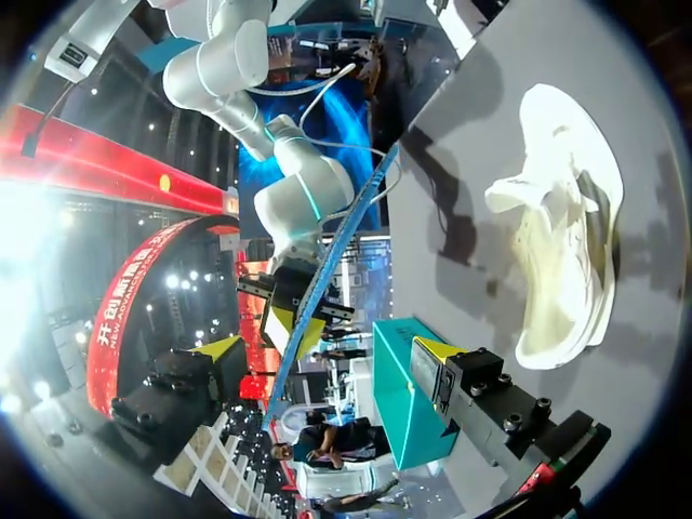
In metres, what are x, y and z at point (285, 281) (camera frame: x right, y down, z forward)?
(-0.057, 0.027, 0.252)

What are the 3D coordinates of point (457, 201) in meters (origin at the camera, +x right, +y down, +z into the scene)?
(0.253, -0.118, 0.422)

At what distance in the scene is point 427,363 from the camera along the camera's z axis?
0.09 metres

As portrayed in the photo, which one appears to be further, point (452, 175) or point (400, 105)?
point (400, 105)

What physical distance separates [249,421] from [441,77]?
30.442 feet

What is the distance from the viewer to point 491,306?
329 millimetres

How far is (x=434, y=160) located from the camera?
494 millimetres

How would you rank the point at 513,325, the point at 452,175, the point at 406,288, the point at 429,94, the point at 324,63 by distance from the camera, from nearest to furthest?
the point at 513,325 → the point at 452,175 → the point at 406,288 → the point at 429,94 → the point at 324,63

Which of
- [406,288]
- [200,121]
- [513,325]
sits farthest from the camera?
[200,121]

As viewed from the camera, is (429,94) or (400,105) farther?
(400,105)

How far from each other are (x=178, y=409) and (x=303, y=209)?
13.72 inches

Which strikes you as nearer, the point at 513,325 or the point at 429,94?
the point at 513,325

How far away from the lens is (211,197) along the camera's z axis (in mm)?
4967

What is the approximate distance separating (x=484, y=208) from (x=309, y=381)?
679.3 centimetres

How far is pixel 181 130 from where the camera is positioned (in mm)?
4003

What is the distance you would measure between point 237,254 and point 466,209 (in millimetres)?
6387

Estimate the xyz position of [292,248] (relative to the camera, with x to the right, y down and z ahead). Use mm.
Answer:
(-68, -15, 346)

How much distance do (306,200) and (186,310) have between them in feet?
19.21

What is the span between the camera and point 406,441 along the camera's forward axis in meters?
0.35

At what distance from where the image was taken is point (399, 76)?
6.892ft

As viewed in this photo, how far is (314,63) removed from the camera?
11.426 ft

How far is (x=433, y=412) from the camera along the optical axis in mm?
352

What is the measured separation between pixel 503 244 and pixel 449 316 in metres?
0.25
